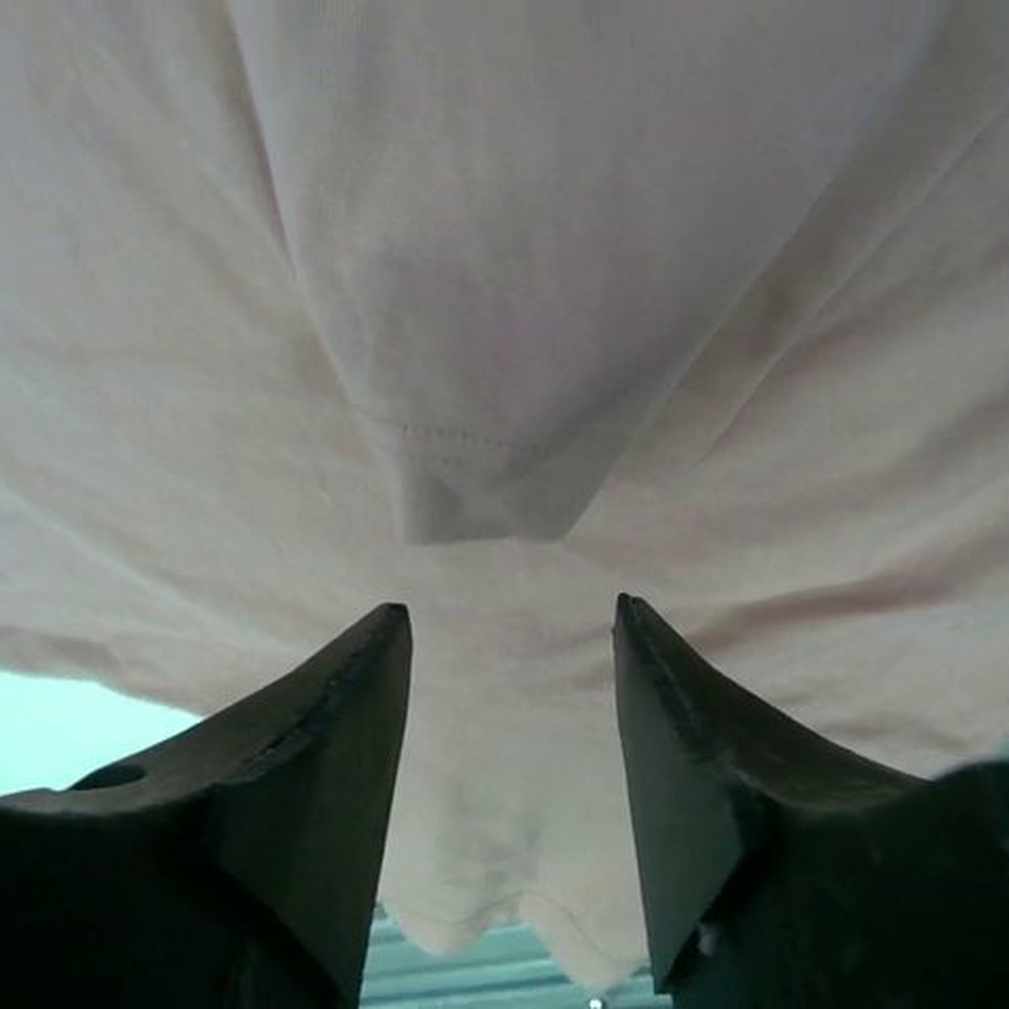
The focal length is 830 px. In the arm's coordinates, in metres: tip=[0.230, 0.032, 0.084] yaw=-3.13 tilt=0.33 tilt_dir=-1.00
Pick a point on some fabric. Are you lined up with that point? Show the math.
Fabric: pixel (780, 320)
Spot straight below the gripper: (537, 534)
Offset right in the picture ~ 0.045 m
Offset up in the picture ~ 0.036 m
Picture right, in the arm's axes = (cos(yaw), sin(yaw)) = (cos(-3.13), sin(-3.13)) = (-1.000, -0.012)
Picture up, in the arm's axes = (-sin(yaw), cos(yaw)) = (0.012, -1.000)
Move = offset right * picture right + offset up * picture up = 0.045 * (-1.000, -0.012) + 0.036 * (0.012, -1.000) = (-0.045, -0.037) m
Goal = tip + move = (0.230, 0.032) + (-0.045, -0.037) = (0.185, -0.005) m
Distance to move = sqrt((-0.045)**2 + (-0.037)**2) = 0.058 m
Lined up (within 0.02 m)? 0.058 >= 0.02, so no
